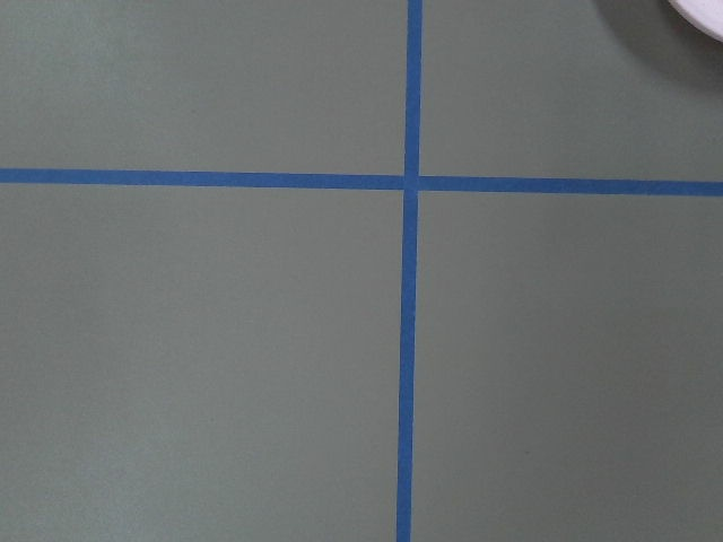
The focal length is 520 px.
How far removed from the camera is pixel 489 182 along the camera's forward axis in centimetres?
35.9

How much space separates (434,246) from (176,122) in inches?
7.78

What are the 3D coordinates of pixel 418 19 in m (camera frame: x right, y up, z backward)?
(0.039, 0.173, -0.357)

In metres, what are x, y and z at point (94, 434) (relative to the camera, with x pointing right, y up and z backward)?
(-0.188, -0.113, -0.368)

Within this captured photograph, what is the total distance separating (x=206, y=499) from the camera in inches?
14.49

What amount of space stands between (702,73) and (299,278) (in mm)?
307

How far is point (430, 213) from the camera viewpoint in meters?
0.361

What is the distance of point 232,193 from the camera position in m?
0.363

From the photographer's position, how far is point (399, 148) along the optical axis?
0.360 metres

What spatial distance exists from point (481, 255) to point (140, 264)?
237 mm

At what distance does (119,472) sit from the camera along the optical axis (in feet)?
1.210

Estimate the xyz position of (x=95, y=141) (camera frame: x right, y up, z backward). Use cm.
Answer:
(-18.5, 9.2, -36.4)

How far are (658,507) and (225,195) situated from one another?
0.370 metres

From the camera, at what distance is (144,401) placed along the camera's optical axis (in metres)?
0.367

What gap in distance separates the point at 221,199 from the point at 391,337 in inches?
5.95

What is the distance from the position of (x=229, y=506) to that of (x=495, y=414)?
196 millimetres

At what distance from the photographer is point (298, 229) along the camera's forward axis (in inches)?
14.27

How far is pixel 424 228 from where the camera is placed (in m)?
0.361
